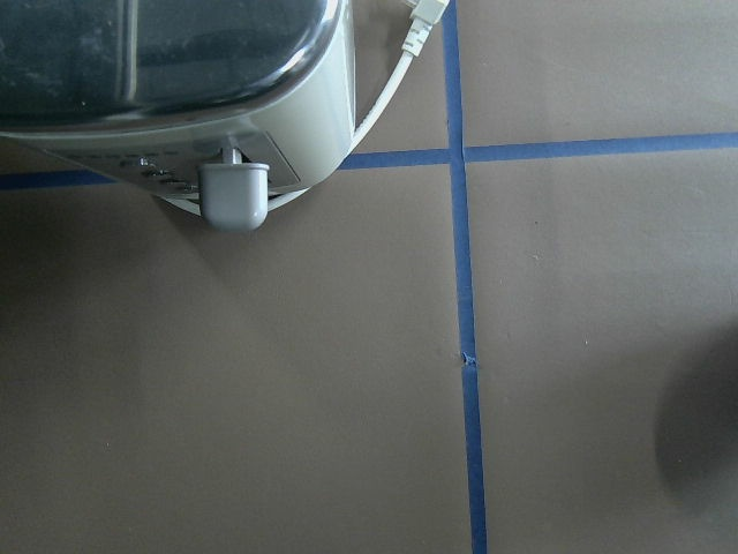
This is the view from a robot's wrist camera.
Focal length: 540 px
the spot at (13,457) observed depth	35.0 cm
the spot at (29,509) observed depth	35.0 cm
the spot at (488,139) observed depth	35.1 cm
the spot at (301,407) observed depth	35.0 cm
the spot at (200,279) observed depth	35.1 cm
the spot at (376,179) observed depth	35.1 cm
